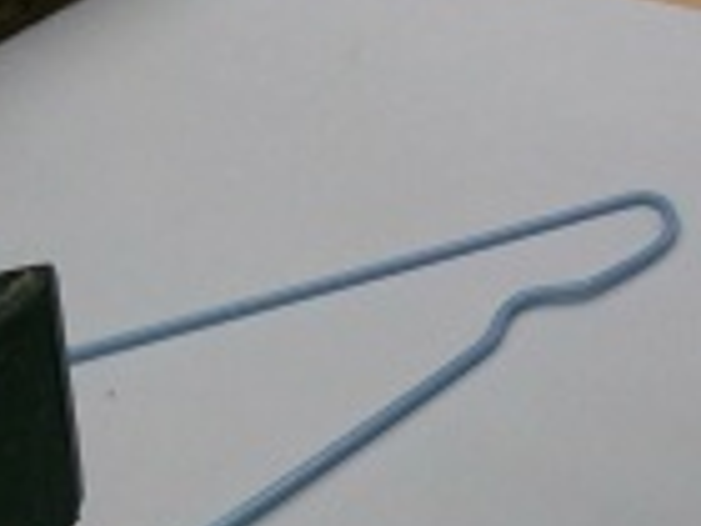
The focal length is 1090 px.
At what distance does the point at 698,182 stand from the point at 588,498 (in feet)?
0.463

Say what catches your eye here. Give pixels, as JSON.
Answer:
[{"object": "hanger", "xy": [353, 283]}]

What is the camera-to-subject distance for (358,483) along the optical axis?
0.971 ft

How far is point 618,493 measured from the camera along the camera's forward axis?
0.906ft

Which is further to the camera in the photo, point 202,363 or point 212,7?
point 212,7

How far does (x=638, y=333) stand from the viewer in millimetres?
320

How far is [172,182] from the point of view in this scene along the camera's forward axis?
0.426 m

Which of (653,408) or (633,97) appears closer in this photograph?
(653,408)

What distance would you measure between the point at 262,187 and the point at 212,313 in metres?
0.069

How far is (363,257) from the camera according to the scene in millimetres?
370

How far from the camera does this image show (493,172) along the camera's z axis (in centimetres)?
39.6

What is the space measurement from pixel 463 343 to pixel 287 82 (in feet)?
0.603

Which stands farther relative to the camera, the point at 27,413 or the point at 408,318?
the point at 408,318

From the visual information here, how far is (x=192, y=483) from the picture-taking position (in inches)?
12.11

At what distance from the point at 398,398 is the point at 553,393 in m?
0.045

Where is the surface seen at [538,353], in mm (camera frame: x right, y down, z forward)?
(56, 27, 320)

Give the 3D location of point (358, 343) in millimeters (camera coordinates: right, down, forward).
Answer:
(3, 25, 339)

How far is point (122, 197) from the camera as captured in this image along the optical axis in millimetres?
424
